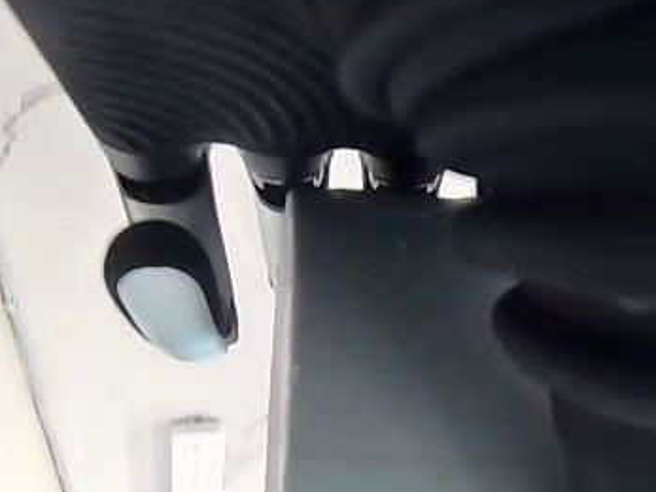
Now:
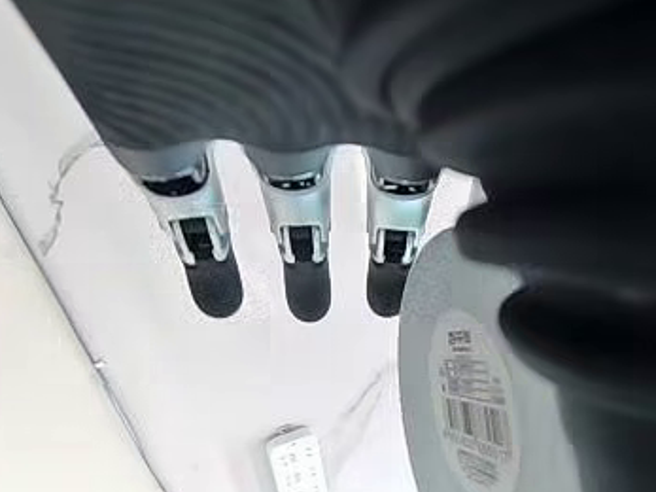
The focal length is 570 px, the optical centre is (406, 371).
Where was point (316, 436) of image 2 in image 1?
[226, 433]
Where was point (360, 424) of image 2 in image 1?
[273, 433]
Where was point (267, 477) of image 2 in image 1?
[164, 460]
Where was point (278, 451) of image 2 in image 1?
[183, 438]
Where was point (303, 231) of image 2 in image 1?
moved
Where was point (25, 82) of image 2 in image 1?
[7, 7]
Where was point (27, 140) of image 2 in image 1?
out of view
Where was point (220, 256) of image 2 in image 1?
moved
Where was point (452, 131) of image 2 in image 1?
on the gripper
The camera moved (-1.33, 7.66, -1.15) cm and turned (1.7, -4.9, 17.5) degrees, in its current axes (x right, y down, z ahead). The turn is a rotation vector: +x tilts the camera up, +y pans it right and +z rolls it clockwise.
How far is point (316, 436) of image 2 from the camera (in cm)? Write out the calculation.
Same point in image 1: (226, 433)
Lens distortion: small
Without the rotation = (226, 433) rotated by (-1.7, 4.9, -17.5) degrees = (306, 492)
Disparity in y = 492 - 436 = 56 px
Pixels from centre = 492 - 371 = 121 px
Depth = (focal length × move down - pixels from centre × move ahead) / disparity = (570 × 7.66 - 121 × (-1.15)) / 56 = (4366.2 - (-139.15)) / 56 = 4505.35 / 56 = 80.5 cm
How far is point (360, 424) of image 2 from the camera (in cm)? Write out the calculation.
Same point in image 1: (273, 433)
Lens distortion: small
Without the rotation = (273, 433) rotated by (-1.7, 4.9, -17.5) degrees = (349, 478)
Disparity in y = 478 - 424 = 54 px
Pixels from centre = 478 - 371 = 107 px
Depth = (focal length × move down - pixels from centre × move ahead) / disparity = (570 × 7.66 - 107 × (-1.15)) / 54 = (4366.2 - (-123.05)) / 54 = 4489.25 / 54 = 83.1 cm
